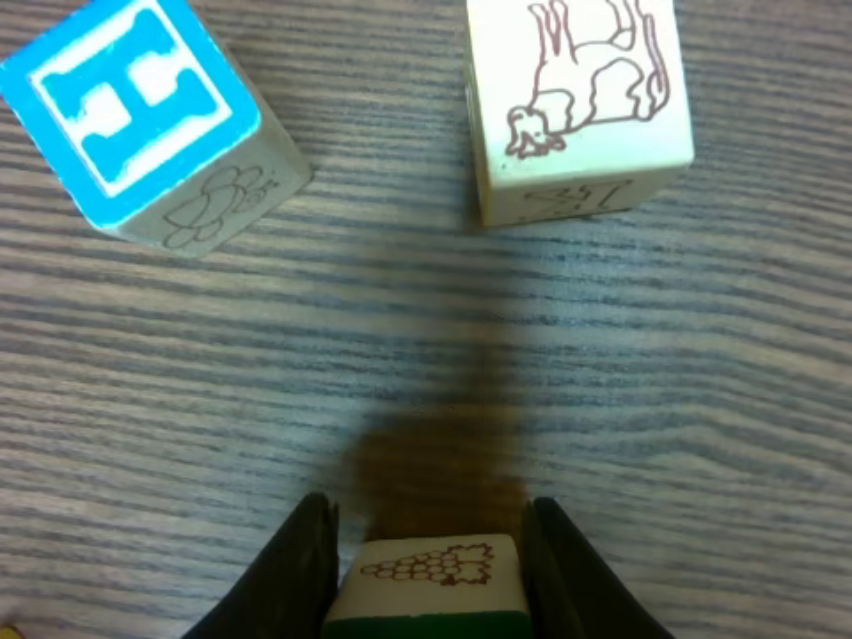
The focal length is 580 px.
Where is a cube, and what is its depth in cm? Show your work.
Location: (148, 121)
Opposite edges: (65, 185), (236, 68)
Apparent size = sqrt((236 - 65)**2 + (185 - 68)**2) = 207 px
Actual size ~ 3.0 cm
Distance from the camera = focal length * actual size / apparent size = 580 * 3.0 / 207 = 8.4 cm
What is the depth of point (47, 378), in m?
0.113
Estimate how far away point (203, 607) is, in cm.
11.1
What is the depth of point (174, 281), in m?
0.113
